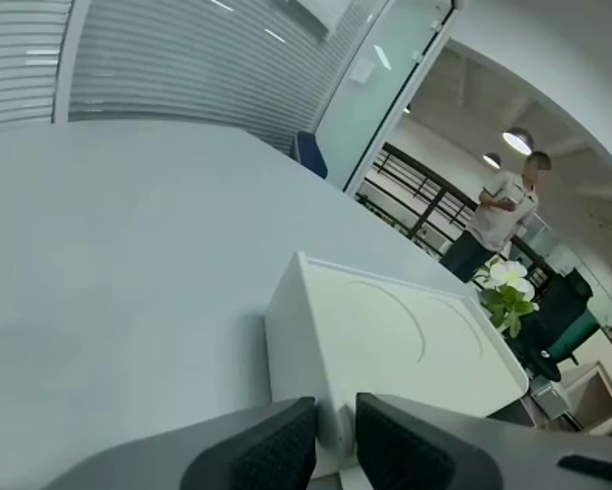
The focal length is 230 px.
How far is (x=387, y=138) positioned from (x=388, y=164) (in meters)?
0.554

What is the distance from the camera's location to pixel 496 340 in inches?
7.70

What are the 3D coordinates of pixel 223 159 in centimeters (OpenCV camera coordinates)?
(-18.5, -19.3, 51.8)

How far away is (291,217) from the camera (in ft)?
1.373

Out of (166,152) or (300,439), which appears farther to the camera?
(166,152)

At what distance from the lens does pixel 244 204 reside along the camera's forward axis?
38.4cm

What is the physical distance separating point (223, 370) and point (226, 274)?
108 millimetres

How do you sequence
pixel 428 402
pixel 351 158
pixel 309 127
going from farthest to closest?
pixel 351 158 → pixel 309 127 → pixel 428 402

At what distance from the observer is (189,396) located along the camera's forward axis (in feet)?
0.427

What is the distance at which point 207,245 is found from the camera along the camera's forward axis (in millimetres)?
267

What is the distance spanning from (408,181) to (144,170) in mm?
2569

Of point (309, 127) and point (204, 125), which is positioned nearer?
point (204, 125)

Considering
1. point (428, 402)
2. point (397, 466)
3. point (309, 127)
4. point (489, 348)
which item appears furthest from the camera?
point (309, 127)

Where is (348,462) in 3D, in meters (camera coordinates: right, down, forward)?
(0.019, 0.107, 0.083)

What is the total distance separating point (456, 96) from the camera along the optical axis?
9.255 feet

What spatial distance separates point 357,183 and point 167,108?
1874 mm

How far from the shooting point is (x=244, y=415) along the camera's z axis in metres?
0.076

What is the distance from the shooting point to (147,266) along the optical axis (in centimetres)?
20.5

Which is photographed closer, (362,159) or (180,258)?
(180,258)

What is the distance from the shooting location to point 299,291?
0.152 meters

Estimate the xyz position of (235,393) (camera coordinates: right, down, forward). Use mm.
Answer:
(-53, 104, 145)

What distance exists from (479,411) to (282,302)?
180 mm

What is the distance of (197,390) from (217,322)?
62 mm
